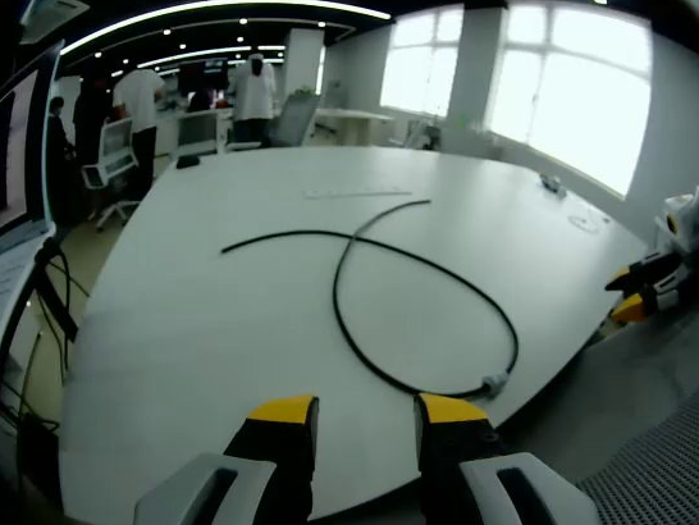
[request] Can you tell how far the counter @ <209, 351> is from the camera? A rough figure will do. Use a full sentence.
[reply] Relative to the camera, the counter @ <209, 351> sits at a depth of 26 centimeters.
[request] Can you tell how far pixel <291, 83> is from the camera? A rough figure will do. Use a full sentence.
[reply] Relative to the camera, pixel <291, 83> sits at a depth of 425 centimeters.
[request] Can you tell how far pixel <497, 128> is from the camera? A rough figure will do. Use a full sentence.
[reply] Relative to the camera, pixel <497, 128> sits at a depth of 225 centimeters.
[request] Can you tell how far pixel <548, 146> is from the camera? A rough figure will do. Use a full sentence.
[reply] Relative to the camera, pixel <548, 146> sits at a depth of 181 centimeters.
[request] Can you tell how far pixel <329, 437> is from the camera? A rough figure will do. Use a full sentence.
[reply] Relative to the camera, pixel <329, 437> sits at a depth of 20 centimeters.
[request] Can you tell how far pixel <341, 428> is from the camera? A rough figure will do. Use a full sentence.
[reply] Relative to the camera, pixel <341, 428> sits at a depth of 21 centimeters.
